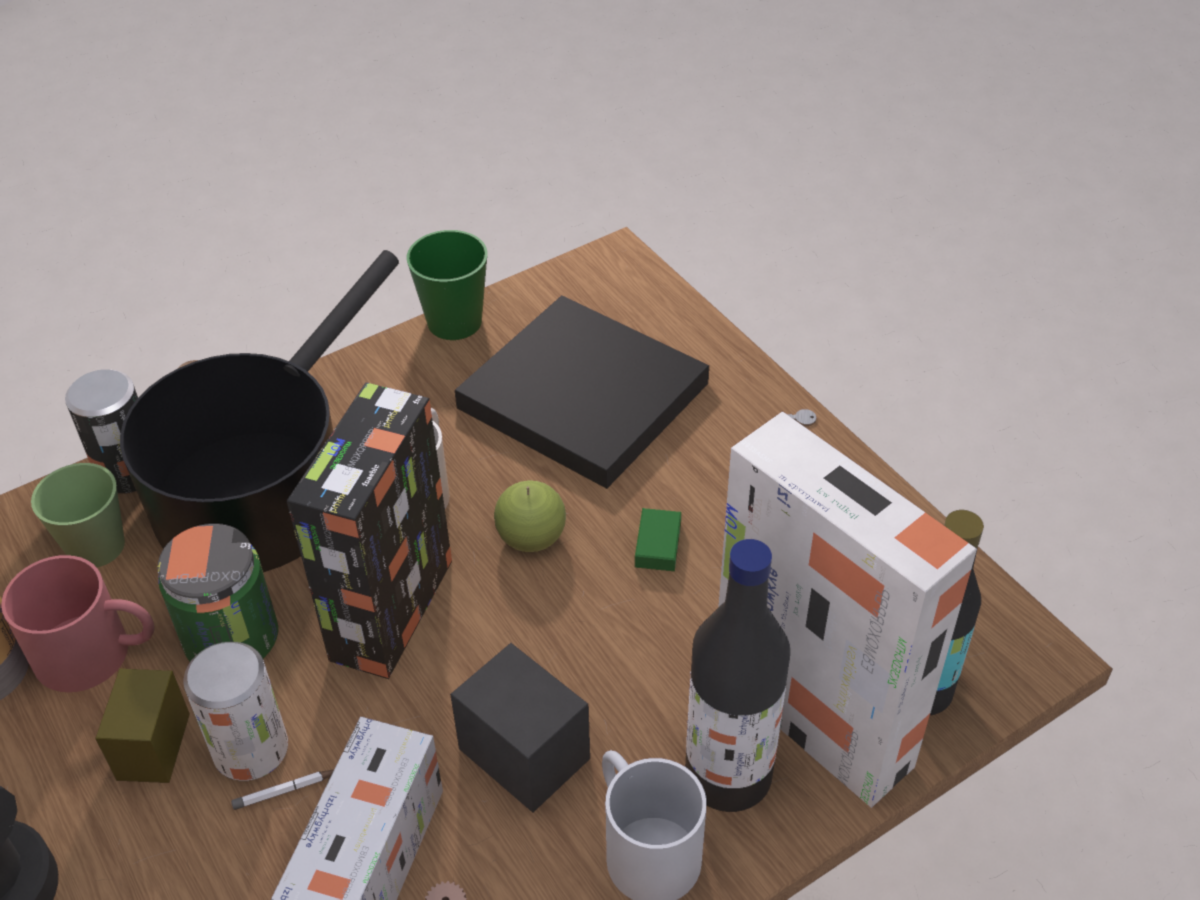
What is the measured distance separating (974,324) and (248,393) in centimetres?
187.9

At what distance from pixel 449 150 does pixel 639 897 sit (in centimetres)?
252.5

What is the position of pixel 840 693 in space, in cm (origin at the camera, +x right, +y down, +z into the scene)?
(19.5, 19.8, 116.0)

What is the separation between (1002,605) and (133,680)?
0.799m

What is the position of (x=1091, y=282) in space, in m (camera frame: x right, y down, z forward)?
(1.049, -0.358, 3.050)

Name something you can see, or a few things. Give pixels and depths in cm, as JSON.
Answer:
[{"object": "cup", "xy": [78, 502], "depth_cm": 141.8}, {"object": "box", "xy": [583, 390], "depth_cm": 152.8}]

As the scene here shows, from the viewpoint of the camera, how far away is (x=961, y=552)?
1.022 meters

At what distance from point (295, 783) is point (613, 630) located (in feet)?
1.054

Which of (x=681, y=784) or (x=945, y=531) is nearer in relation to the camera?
(x=945, y=531)

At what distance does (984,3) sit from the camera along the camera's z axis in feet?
12.593

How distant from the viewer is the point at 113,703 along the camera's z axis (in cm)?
121.8

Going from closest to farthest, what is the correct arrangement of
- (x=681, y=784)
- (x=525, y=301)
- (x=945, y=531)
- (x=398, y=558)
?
(x=945, y=531), (x=681, y=784), (x=398, y=558), (x=525, y=301)

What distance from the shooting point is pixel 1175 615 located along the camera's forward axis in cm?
245.1

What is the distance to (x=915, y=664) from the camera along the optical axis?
1077 mm

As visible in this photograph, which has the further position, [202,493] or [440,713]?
[202,493]

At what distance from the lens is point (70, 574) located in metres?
1.317

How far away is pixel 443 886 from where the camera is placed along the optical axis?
1.155m

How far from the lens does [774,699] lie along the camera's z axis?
1.110m
